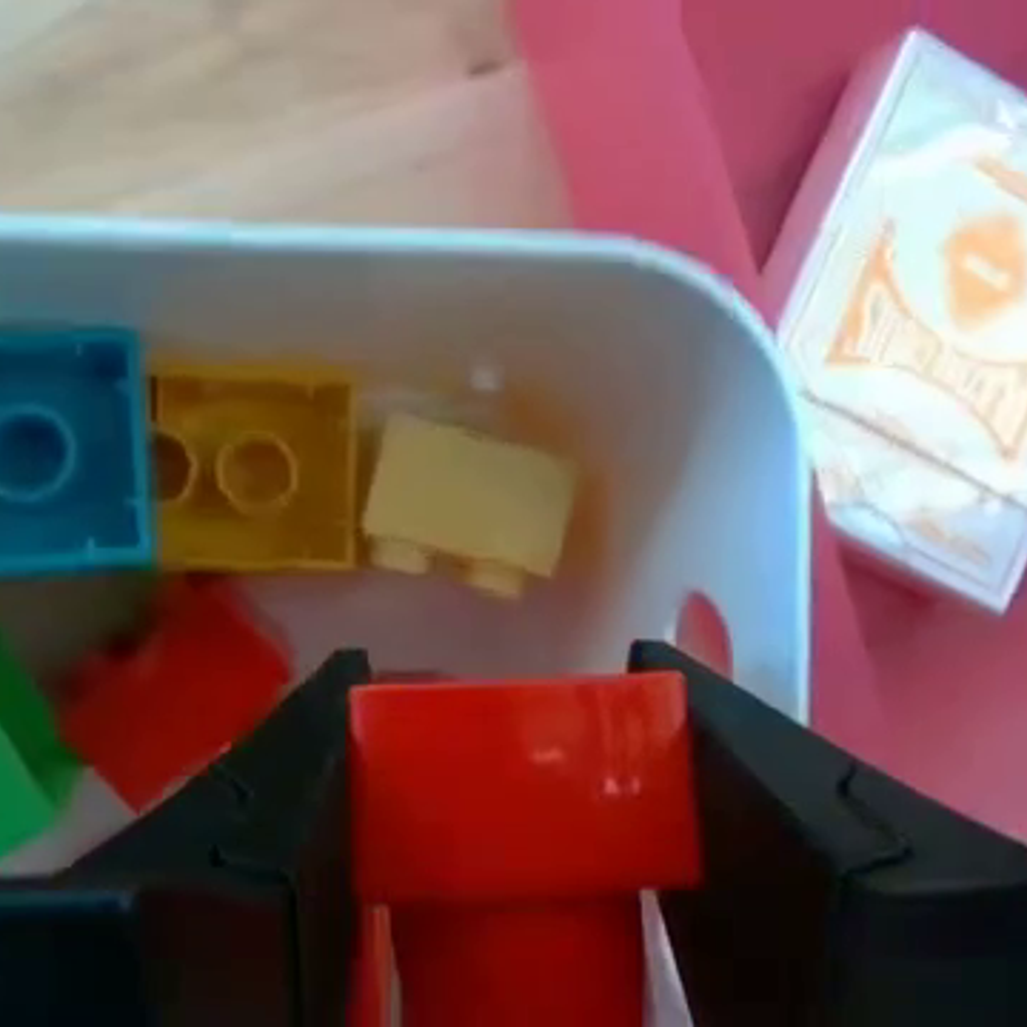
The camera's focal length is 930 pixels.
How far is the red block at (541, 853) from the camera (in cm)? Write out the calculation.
Physical size ≈ 3.1 cm
Endpoints: (353, 862), (704, 846)
Size in the image = √((704 − 353)² + (862 − 846)²) = 351 px
Depth = focal length × physical size / size in the image = 930 × 3.1 / 351 = 8.2 cm
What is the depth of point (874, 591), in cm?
19.1
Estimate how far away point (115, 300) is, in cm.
11.6
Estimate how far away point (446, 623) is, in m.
0.17
